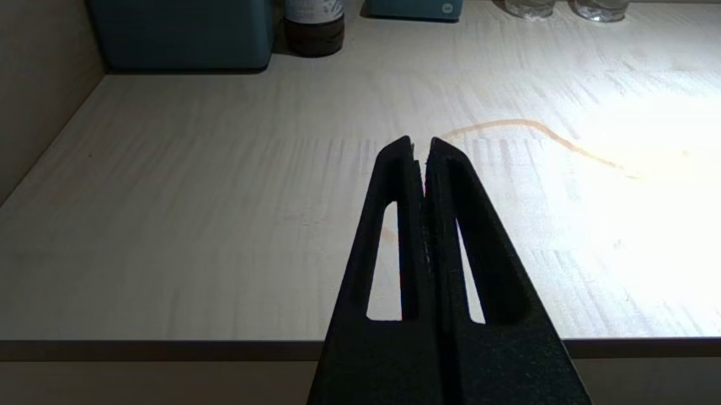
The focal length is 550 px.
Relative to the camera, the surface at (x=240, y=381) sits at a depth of 328 millimetres.
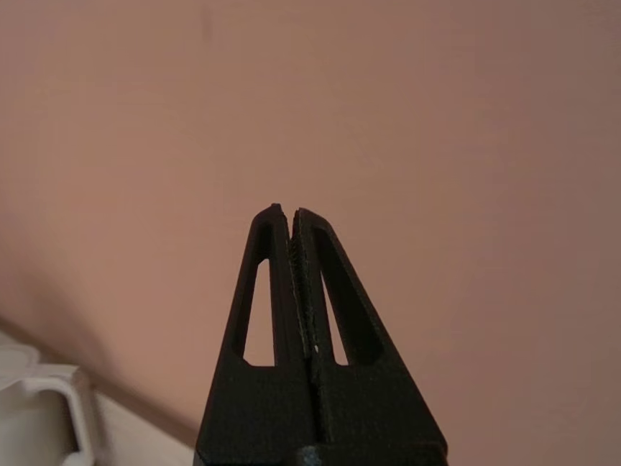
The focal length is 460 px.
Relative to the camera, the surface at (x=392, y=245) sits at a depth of 254 millimetres.
